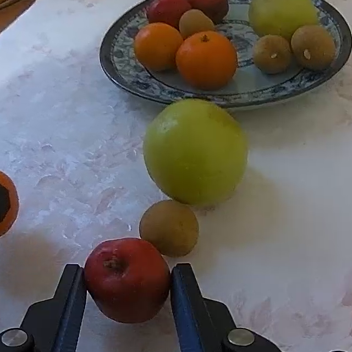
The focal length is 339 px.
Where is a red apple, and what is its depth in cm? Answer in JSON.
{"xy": [126, 282], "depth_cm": 10.6}
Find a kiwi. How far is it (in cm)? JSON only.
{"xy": [169, 228], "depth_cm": 13.2}
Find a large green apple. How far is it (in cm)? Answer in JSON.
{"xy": [196, 159], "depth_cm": 12.7}
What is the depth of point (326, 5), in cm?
19.2
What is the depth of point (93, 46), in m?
0.273
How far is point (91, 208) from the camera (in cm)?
17.3
